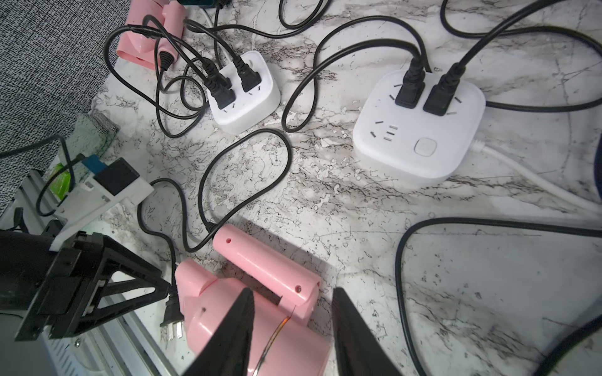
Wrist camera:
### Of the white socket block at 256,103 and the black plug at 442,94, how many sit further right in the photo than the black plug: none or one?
None.

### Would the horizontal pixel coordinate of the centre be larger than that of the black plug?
No.

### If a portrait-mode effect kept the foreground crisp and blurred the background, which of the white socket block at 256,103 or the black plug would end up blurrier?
The white socket block.

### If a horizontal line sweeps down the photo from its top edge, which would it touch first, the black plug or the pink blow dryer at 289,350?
The black plug.

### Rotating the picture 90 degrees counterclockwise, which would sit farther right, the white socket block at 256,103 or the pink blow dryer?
The pink blow dryer.

